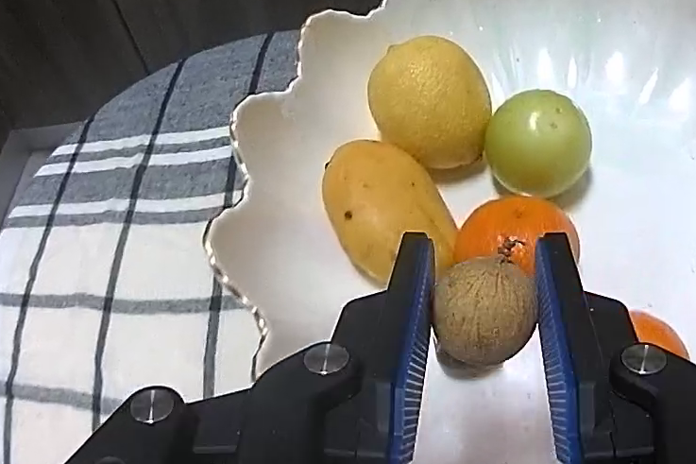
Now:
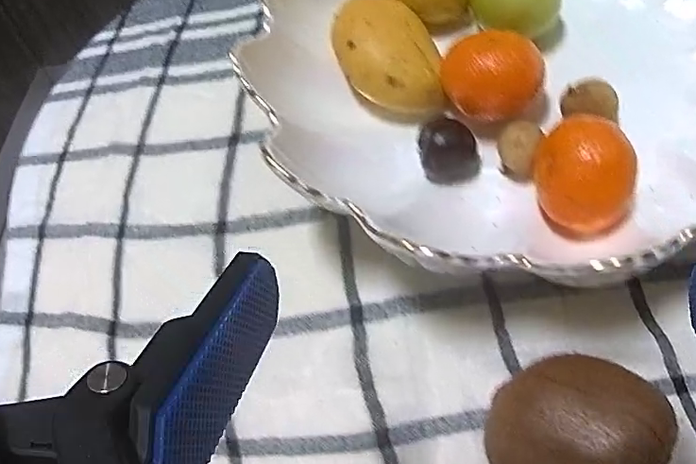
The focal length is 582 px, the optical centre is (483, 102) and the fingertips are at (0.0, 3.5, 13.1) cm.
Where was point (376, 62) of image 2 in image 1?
[378, 235]
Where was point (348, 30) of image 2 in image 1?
[343, 195]
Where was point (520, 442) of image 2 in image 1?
out of view
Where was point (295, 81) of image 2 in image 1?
[282, 260]
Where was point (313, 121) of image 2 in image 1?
[307, 313]
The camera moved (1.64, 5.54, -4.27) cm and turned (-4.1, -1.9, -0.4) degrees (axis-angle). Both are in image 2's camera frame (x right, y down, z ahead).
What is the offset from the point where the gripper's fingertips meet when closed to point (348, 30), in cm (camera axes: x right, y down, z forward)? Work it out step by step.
Same point in image 1: (343, 195)
Lens distortion: small
With the camera's turn undone = (343, 195) rotated by (4.1, 1.9, 0.4) degrees = (364, 151)
Disparity in y = 151 - 30 = 121 px
Pixels from centre = 151 - 102 = 49 px
Depth = (focal length × move down - pixels from centre × move ahead) / disparity = (582 × 5.54 - 49 × (-4.27)) / 121 = (3224.28 - (-209.23)) / 121 = 3433.51 / 121 = 28.4 cm
Right of the camera ≈ -6.8 cm
Down from the camera ≈ -3.6 cm
From the fingertips = (right, down, depth) - fingertips = (-6.8, -3.6, 28.4) - (0.0, 3.5, 13.1) = (-6.8, -7.1, 15.3) cm
Between the fingers? no
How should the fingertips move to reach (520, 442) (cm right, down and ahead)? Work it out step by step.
Same point in image 1: out of view, so can't triangulate
Depth ≈ 15.7 cm
Right of the camera ≈ 1.1 cm
Down from the camera ≈ 10.5 cm
From the fingertips = (right, down, depth) - fingertips = (1.1, 10.5, 15.7) - (0.0, 3.5, 13.1) = (1.1, 7.0, 2.6) cm
Between the fingers? no
